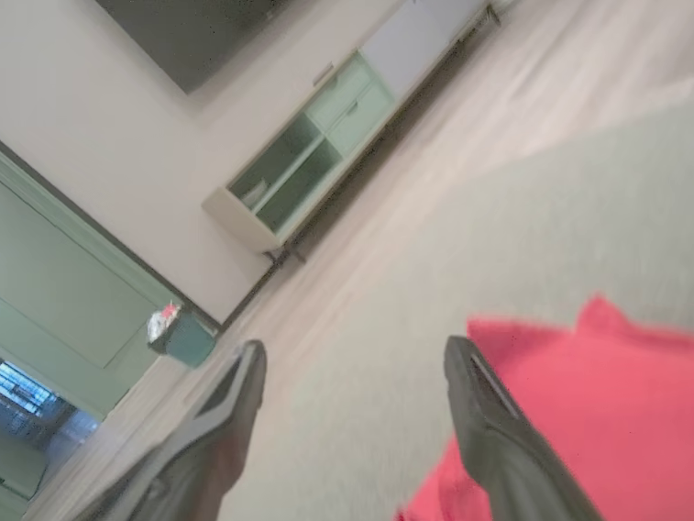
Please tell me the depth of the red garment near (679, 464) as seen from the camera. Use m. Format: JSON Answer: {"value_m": 0.14}
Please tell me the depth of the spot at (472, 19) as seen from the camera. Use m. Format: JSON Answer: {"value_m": 2.63}
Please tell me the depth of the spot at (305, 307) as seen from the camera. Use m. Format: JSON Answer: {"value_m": 1.89}
